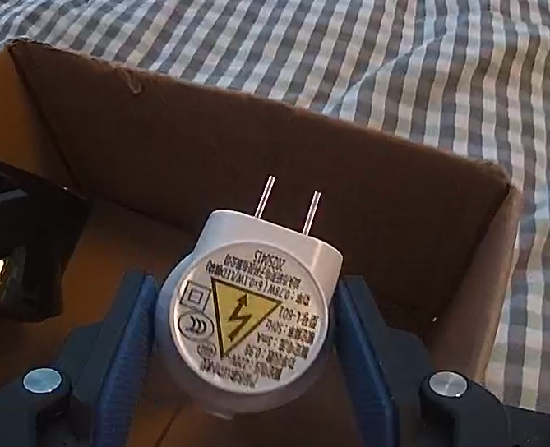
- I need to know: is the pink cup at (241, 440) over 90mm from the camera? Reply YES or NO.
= Can't see any pink cup
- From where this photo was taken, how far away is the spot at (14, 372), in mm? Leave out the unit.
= 217
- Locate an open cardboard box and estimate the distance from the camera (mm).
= (164, 146), 208mm
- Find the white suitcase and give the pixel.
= Not in this picture
